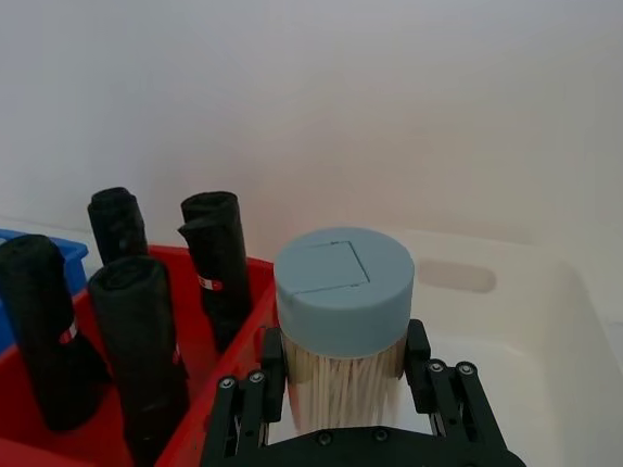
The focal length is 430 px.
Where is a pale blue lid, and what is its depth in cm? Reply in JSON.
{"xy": [343, 279], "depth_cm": 13.3}
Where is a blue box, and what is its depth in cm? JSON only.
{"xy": [76, 249], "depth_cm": 46.6}
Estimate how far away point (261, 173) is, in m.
0.512
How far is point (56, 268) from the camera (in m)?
0.298
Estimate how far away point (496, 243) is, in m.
0.395
